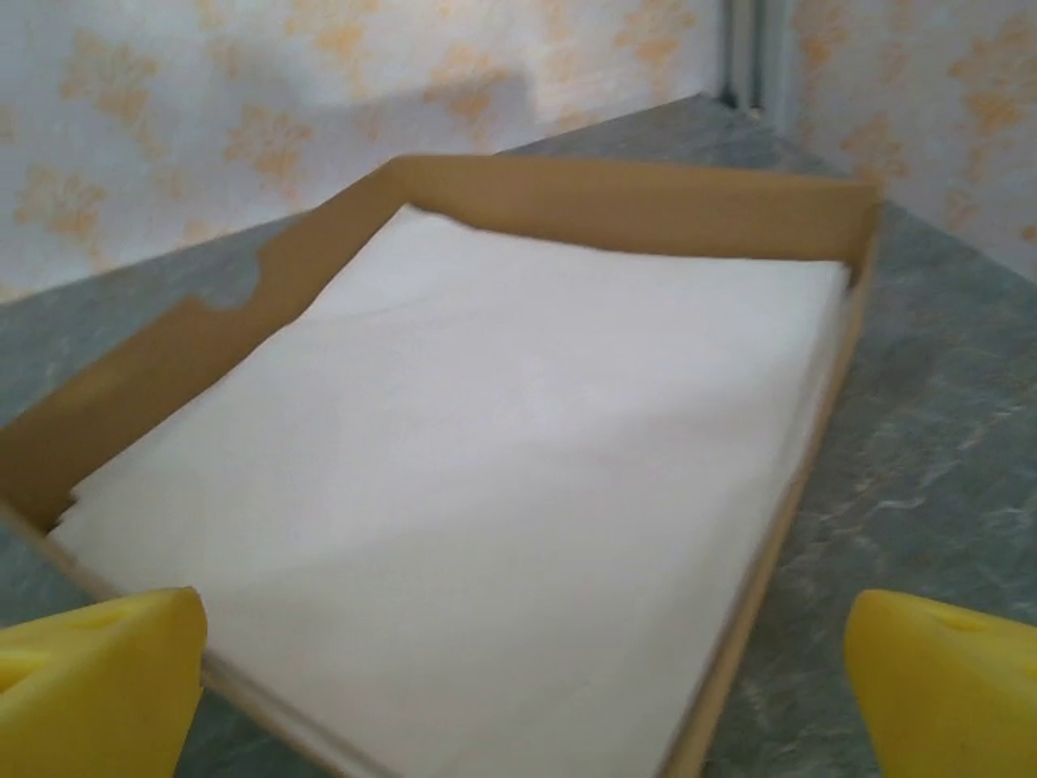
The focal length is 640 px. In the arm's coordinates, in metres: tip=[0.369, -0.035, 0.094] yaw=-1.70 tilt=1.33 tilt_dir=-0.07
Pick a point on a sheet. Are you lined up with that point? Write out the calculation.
Sheet: pixel (465, 514)
Spot straight below the gripper: (585, 759)
Error right in the picture ≈ -0.029 m
Error up in the picture ≈ 0.063 m
Picture right, in the arm's axes = (cos(yaw), sin(yaw)) = (cos(-1.70), sin(-1.70)) = (-0.129, -0.992)
Picture up, in the arm's axes = (-sin(yaw), cos(yaw)) = (0.992, -0.129)
Move = error right × picture right + error up × picture up = -0.029 × (-0.129, -0.992) + 0.063 × (0.992, -0.129) = (0.066, 0.021) m
New position = tip + move = (0.369, -0.035) + (0.066, 0.021) = (0.435, -0.014) m
Length of the move = √(0.066² + 0.021²) = 0.069 m
Lined up (within 0.02 m)? 0.069 ≥ 0.02, so no
